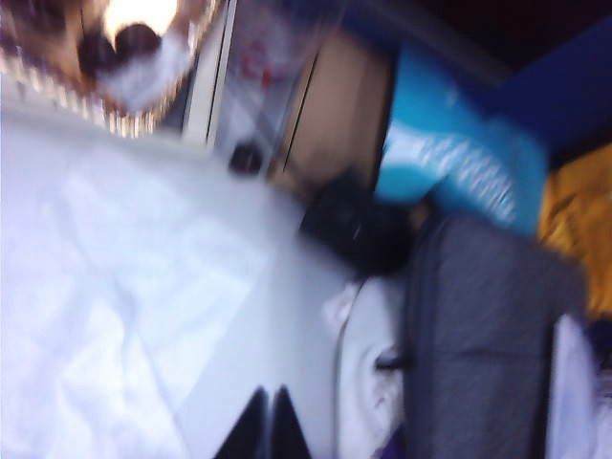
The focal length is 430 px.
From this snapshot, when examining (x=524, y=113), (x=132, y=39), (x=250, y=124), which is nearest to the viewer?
(x=132, y=39)

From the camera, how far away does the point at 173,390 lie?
0.31 metres

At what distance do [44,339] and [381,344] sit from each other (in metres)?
0.24

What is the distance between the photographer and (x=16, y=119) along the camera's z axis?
30.7 centimetres

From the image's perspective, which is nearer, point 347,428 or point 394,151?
point 347,428

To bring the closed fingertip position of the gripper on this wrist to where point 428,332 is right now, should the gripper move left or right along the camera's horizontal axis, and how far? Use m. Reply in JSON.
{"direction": "right", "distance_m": 0.092}

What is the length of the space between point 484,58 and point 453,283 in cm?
15.3

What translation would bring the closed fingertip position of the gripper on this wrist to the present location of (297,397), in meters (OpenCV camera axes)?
(-0.002, 0.100, 0.259)

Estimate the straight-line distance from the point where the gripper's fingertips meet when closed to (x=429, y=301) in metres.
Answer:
0.24

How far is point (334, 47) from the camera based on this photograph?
1.389ft

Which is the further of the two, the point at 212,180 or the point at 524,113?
the point at 524,113

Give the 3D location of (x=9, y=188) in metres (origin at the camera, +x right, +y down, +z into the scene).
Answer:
(-0.204, -0.026, 0.294)

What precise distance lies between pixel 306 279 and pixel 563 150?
329 mm

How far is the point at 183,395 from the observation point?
0.32m

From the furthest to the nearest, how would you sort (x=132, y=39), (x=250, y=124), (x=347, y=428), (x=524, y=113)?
(x=524, y=113) > (x=250, y=124) > (x=347, y=428) > (x=132, y=39)

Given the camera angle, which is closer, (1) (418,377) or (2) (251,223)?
(1) (418,377)

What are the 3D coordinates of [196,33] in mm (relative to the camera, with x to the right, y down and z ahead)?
(-79, -133, 299)

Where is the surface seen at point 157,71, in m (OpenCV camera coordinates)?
(-0.101, -0.103, 0.286)

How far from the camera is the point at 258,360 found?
1.139 feet

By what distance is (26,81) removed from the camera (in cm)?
25.7

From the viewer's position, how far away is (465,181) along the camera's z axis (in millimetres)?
418

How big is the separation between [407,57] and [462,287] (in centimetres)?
23.4

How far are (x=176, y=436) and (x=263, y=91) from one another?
288 millimetres

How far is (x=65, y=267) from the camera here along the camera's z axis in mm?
299

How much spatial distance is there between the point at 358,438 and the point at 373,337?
0.08m

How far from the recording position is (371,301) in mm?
367

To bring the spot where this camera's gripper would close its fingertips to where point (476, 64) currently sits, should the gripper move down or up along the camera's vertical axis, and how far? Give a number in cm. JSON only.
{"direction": "up", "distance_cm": 14.1}
